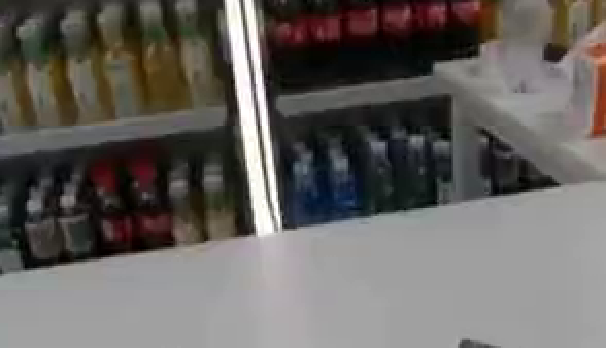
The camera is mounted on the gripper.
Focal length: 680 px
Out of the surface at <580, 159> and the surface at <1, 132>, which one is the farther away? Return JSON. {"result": "surface at <1, 132>"}
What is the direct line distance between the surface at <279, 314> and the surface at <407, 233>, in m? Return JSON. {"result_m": 0.157}
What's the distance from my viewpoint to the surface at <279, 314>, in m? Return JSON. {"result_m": 0.491}
